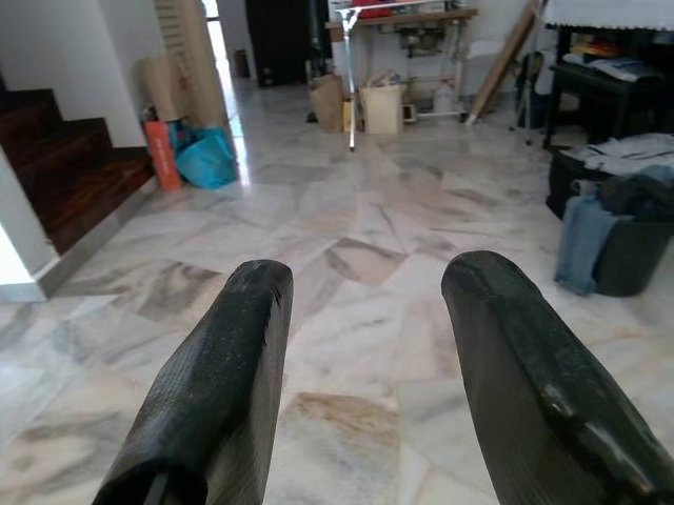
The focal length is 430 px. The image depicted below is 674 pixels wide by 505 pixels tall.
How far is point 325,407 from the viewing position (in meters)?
1.029

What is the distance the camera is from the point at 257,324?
0.229 ft

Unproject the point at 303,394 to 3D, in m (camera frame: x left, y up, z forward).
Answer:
(0.090, -0.351, 1.065)

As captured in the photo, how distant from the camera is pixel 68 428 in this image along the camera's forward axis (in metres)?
1.018

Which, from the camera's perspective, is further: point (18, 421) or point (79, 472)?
point (18, 421)

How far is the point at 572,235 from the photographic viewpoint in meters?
1.216

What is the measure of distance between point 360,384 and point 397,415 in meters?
0.124

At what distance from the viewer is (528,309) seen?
72 mm

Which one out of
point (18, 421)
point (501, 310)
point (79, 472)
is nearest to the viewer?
point (501, 310)

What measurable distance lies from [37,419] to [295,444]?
65.2cm

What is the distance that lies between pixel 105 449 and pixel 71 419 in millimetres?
152

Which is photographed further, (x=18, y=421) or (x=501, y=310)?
(x=18, y=421)

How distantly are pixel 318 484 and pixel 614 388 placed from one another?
3.100 ft

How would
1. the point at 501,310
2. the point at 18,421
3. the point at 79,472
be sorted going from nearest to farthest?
the point at 501,310, the point at 79,472, the point at 18,421

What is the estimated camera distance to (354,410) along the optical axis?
101.6 cm

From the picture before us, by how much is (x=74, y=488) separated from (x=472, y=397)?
3.602 feet

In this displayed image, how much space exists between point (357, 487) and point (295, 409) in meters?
0.237

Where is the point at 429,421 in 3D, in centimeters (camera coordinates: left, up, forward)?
(-20.4, -38.5, 97.8)

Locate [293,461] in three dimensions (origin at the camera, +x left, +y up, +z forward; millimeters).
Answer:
(102, -451, 925)

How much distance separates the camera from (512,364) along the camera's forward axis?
0.066m

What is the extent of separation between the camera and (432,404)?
1.013 metres

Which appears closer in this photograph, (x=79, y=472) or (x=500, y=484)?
(x=500, y=484)

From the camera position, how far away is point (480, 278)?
87mm
